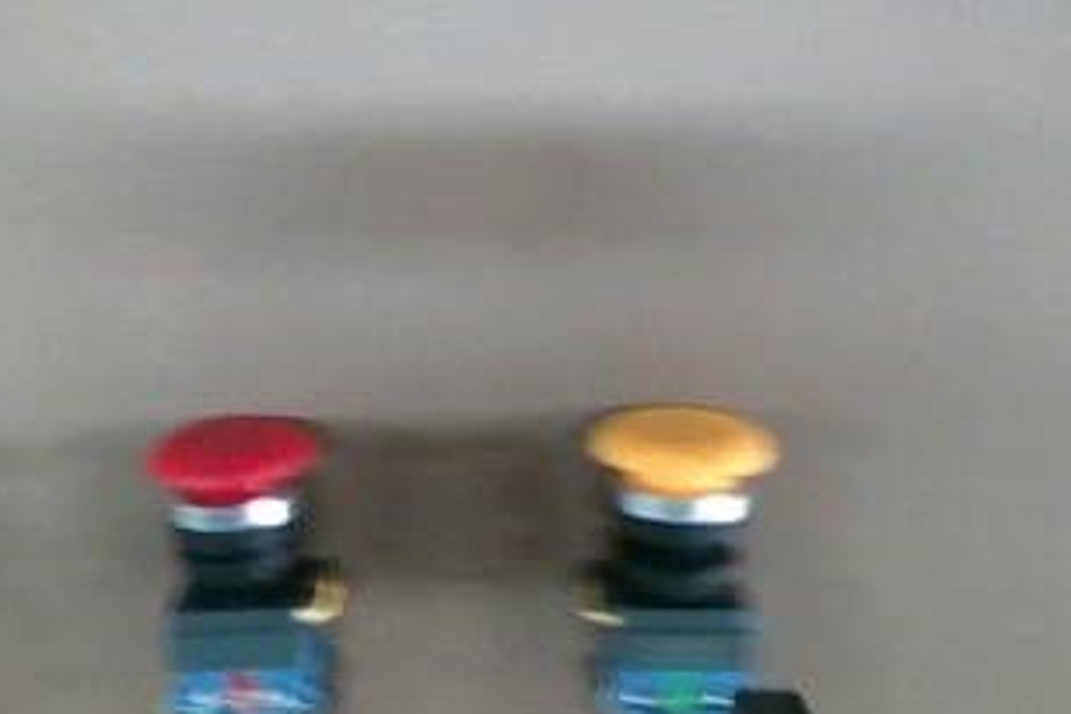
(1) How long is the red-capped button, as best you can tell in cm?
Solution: End to end, the red-capped button spans about 3.9 cm.
